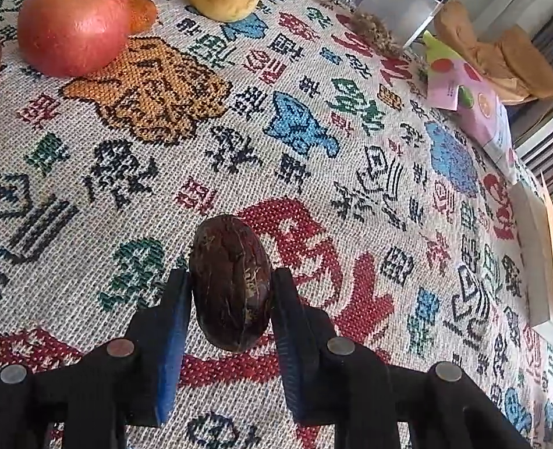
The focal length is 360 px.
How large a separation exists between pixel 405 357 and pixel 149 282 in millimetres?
152

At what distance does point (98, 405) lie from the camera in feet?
0.18

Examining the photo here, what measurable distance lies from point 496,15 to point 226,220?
2.81m

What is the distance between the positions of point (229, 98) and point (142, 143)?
2.85 inches

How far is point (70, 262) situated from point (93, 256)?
0.034ft

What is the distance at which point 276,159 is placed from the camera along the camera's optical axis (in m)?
0.21

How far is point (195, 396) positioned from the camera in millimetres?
133

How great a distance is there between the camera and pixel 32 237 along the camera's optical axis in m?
0.12

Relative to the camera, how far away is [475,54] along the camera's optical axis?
171.5 cm

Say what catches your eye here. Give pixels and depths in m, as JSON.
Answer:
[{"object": "small orange fruit", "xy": [141, 12], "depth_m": 0.192}, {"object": "red apple", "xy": [74, 21], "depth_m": 0.130}, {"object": "small dark brown wrinkled fruit", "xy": [232, 288], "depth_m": 0.102}]

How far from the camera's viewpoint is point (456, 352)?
0.22m

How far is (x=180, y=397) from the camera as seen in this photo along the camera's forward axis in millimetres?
129

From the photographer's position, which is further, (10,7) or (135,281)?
(10,7)

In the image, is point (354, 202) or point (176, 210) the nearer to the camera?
point (176, 210)

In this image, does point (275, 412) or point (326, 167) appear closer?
point (275, 412)

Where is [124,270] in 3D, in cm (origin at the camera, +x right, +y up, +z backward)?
(-6.3, -2.0, -14.1)

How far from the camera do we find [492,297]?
0.904 feet

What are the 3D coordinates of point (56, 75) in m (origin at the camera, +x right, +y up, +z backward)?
(-0.117, 0.079, -0.154)
